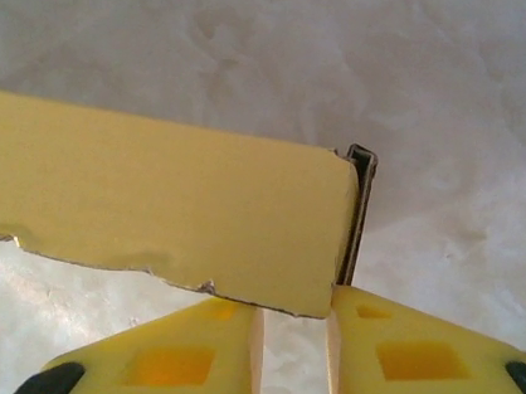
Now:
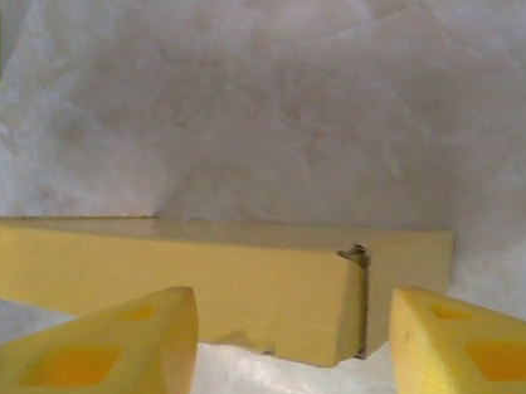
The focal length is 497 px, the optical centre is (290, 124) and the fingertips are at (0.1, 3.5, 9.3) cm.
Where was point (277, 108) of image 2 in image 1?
[186, 15]
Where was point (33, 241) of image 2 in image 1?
out of view
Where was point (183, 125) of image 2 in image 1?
out of view
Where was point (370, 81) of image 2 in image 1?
[314, 22]
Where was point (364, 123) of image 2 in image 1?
[290, 69]
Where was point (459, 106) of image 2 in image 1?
[406, 86]
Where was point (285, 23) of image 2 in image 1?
out of view
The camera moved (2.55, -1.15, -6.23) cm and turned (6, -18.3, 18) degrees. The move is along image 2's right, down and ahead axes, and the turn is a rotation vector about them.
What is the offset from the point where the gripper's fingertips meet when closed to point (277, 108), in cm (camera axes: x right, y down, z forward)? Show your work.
Match in image 1: (186, 15)
Lens distortion: small
Corrected for the turn = (186, 15) rotated by (-6, 18.3, -18) degrees = (325, 81)
Shift in x = 325 - 277 = 48 px
Pixels from centre = 325 - 290 = 35 px
Depth = (focal length × move right - pixels from centre × move ahead) / shift = (497 × 2.55 - 35 × (-6.23)) / 48 = (1267.35 - (-218.05)) / 48 = 1485.4 / 48 = 30.9 cm
Right of the camera = (x - centre x) × depth / focal length = (277 - 290) × 30.9 / 497 = -0.8 cm
Down from the camera = (y - centre y) × depth / focal length = (108 - 124) × 30.9 / 497 = -1.0 cm
Offset = (right, down, depth) - fingertips = (-0.8, -1.0, 30.9) - (0.1, 3.5, 9.3) = (-0.9, -4.5, 21.6) cm
Between the fingers? no
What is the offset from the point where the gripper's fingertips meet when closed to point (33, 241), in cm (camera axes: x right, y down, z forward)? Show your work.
Match in image 1: out of view, so can't triangulate
Depth ≈ 20.4 cm
Right of the camera ≈ -10.7 cm
Down from the camera ≈ 4.8 cm
Offset = (right, down, depth) - fingertips = (-10.7, 4.8, 20.4) - (0.1, 3.5, 9.3) = (-10.8, 1.3, 11.1) cm
Between the fingers? no
